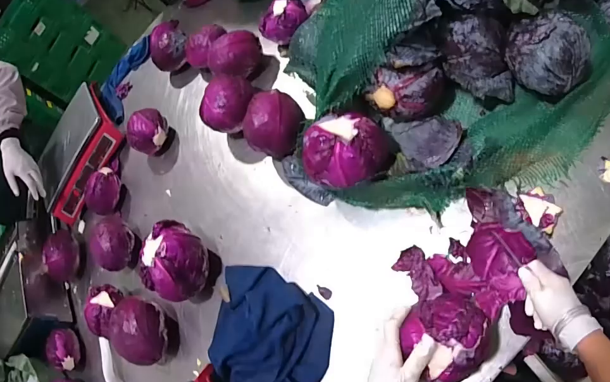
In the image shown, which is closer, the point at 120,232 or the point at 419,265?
the point at 419,265

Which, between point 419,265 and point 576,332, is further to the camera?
point 419,265

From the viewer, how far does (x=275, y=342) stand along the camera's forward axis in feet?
1.910

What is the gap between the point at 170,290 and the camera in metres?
0.618

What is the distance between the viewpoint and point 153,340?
643 mm

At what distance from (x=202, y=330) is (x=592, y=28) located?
0.917 metres

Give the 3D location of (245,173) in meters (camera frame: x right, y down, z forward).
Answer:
(-0.114, -0.033, 0.730)

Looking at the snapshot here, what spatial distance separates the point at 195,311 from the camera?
69.8 centimetres

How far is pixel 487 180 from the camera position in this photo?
51.4 cm

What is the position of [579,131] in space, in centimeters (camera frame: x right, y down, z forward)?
(41.7, -10.4, 49.1)

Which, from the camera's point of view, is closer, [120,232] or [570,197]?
[570,197]

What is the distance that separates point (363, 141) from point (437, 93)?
0.145 m

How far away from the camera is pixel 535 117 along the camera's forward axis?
0.508m

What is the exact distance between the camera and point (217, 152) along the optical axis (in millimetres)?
780

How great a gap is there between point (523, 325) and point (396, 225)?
0.791 ft

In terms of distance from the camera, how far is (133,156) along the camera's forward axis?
0.902 metres

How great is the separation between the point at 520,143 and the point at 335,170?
0.910 feet

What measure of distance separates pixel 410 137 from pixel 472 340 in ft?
1.109

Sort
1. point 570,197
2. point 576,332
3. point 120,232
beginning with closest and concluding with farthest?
point 576,332 < point 570,197 < point 120,232

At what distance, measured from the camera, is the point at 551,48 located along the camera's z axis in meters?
0.433

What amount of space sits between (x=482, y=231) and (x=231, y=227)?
1.430 ft

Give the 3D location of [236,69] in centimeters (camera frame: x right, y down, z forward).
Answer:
(-14.5, -23.6, 73.9)

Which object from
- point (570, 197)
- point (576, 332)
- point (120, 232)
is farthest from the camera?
point (120, 232)
